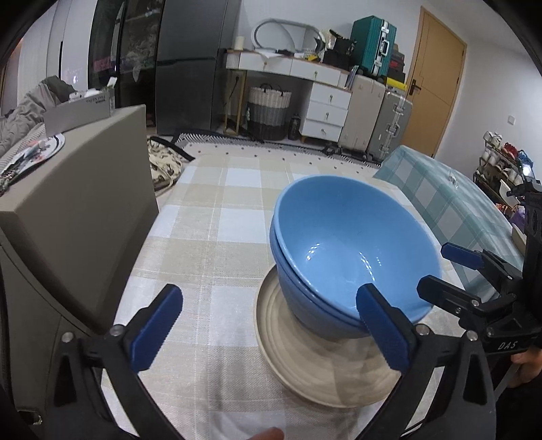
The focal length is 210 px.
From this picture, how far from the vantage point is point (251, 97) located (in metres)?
1.46

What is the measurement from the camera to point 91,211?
26.0 cm

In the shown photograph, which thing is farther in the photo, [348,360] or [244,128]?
[244,128]

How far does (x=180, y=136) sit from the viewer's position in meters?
1.45

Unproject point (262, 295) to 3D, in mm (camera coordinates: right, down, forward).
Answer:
(-7, 74, 205)

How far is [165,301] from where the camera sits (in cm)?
8.9

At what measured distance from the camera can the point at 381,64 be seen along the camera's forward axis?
3.810 feet

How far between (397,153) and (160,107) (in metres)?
1.68

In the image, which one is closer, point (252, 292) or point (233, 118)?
point (252, 292)

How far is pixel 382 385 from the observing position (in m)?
0.14

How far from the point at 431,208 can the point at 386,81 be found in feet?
5.07

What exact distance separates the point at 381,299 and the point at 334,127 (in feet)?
5.82

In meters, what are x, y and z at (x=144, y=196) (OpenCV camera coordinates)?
(-0.345, -0.078, 0.499)

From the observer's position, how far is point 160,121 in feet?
4.61

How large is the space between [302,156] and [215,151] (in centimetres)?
63.1

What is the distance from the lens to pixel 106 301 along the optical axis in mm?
296

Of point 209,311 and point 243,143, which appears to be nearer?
point 209,311

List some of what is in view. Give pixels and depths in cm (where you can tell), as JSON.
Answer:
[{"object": "grey cabinet", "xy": [68, 210]}, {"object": "checked tablecloth", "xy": [217, 217], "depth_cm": 32.7}]
